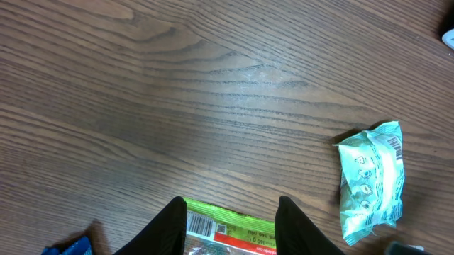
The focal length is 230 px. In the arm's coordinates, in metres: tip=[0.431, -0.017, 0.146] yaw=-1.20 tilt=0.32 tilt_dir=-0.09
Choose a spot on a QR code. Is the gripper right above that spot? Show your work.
QR code: pixel (221, 227)
Where the gripper would land: (206, 135)
Offset right in the picture ≈ 0.015 m
Offset up in the picture ≈ -0.098 m
Picture right, in the arm's axes = (cos(yaw), sin(yaw)) = (cos(-1.20), sin(-1.20)) = (0.362, -0.932)
Picture up, in the arm's axes = (-sin(yaw), cos(yaw)) = (0.932, 0.362)
Move = offset right * picture right + offset up * picture up = 0.015 * (0.362, -0.932) + (-0.098) * (0.932, 0.362) = (-0.086, -0.049) m
New position = tip + move = (0.431, -0.017) + (-0.086, -0.049) = (0.345, -0.066) m
Distance to move = sqrt((-0.086)^2 + (-0.049)^2) = 0.099 m
Lined up (within 0.02 m)? 0.099 >= 0.02, so no
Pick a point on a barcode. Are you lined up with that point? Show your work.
Barcode: pixel (201, 224)
Where the gripper would land: (206, 135)
Offset right in the picture ≈ -0.007 m
Offset up in the picture ≈ -0.091 m
Picture right, in the arm's axes = (cos(yaw), sin(yaw)) = (cos(-1.20), sin(-1.20)) = (0.362, -0.932)
Picture up, in the arm's axes = (-sin(yaw), cos(yaw)) = (0.932, 0.362)
Move = offset right * picture right + offset up * picture up = -0.007 * (0.362, -0.932) + (-0.091) * (0.932, 0.362) = (-0.087, -0.026) m
New position = tip + move = (0.431, -0.017) + (-0.087, -0.026) = (0.344, -0.043) m
Distance to move = sqrt((-0.087)^2 + (-0.026)^2) = 0.091 m
Lined up (within 0.02 m)? 0.091 >= 0.02, so no
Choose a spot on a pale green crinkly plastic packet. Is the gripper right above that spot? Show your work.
Pale green crinkly plastic packet: pixel (372, 179)
Where the gripper would land: (206, 135)
Offset right in the picture ≈ 0.169 m
Offset up in the picture ≈ -0.042 m
Picture right, in the arm's axes = (cos(yaw), sin(yaw)) = (cos(-1.20), sin(-1.20)) = (0.362, -0.932)
Picture up, in the arm's axes = (-sin(yaw), cos(yaw)) = (0.932, 0.362)
Move = offset right * picture right + offset up * picture up = 0.169 * (0.362, -0.932) + (-0.042) * (0.932, 0.362) = (0.022, -0.173) m
New position = tip + move = (0.431, -0.017) + (0.022, -0.173) = (0.453, -0.190) m
Distance to move = sqrt(0.022^2 + (-0.173)^2) = 0.174 m
Lined up (within 0.02 m)? 0.174 >= 0.02, so no
